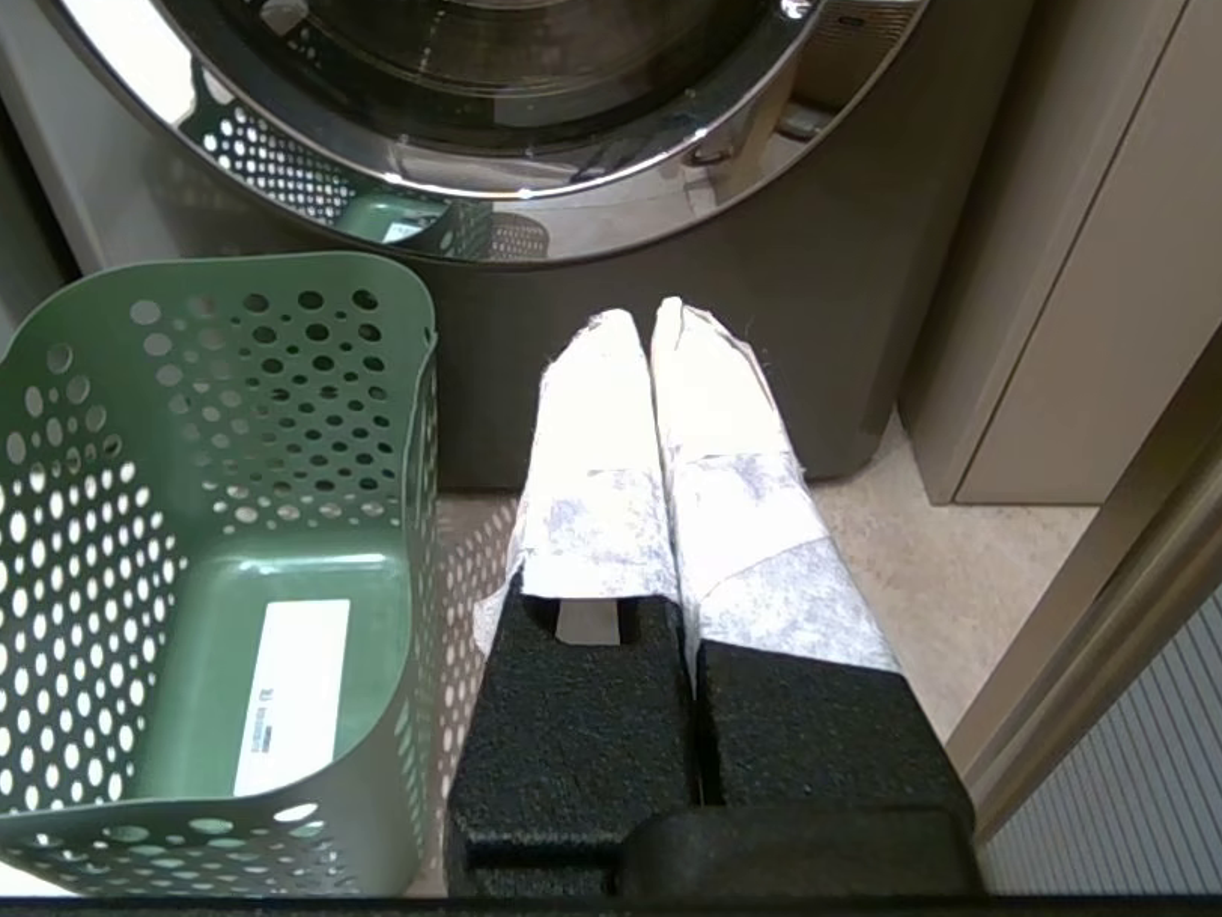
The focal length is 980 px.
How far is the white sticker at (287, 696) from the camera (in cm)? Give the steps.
Real span ≈ 7.1 cm
Edge pixels: (250, 691), (338, 704)
Apparent span = sqrt((338 - 250)^2 + (704 - 691)^2) = 89 px
Depth = focal length * real span / apparent span = 980 * 7.1 / 89 = 78.2 cm
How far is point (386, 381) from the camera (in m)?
0.75
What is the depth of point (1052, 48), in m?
0.64
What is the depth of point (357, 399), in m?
0.76
